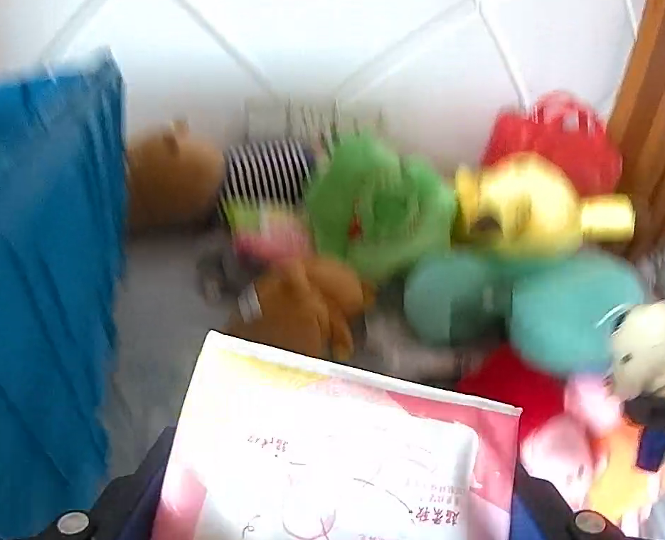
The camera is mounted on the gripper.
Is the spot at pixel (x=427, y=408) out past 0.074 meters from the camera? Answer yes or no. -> yes
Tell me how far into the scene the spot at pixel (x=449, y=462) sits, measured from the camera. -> about 0.10 meters
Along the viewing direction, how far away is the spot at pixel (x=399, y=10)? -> about 0.65 meters
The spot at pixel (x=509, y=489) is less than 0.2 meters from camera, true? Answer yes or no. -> yes
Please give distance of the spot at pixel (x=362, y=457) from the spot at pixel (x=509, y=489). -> about 0.04 meters
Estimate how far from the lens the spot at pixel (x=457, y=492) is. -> about 0.09 meters
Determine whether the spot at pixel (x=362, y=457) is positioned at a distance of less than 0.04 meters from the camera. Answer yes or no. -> no
